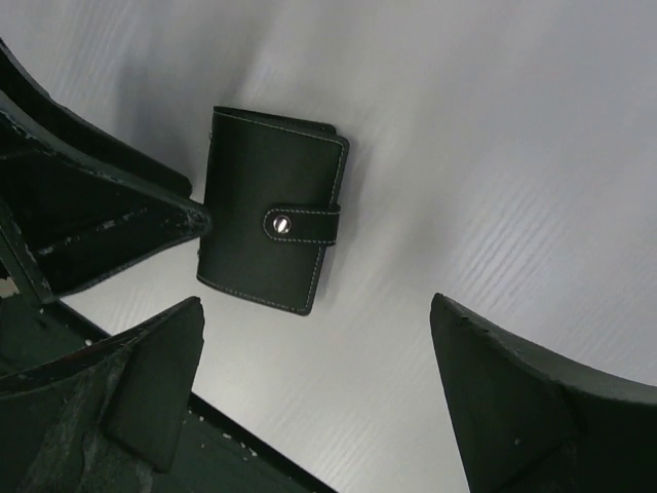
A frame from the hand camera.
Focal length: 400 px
Q1. How far must the jaws travel forward to reach the level of the black card holder at x=274, y=166? Reply in plain English.
A1. Around 0.093m forward.

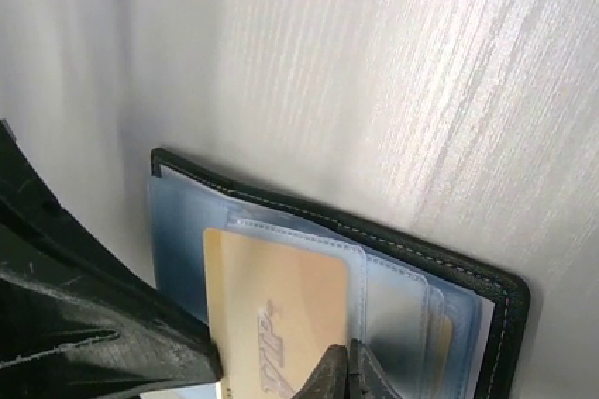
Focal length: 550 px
Q2. How far must the jaws travel forward to reach the level of the orange-yellow credit card? Reply in plain English.
A2. Around 0.023m forward.

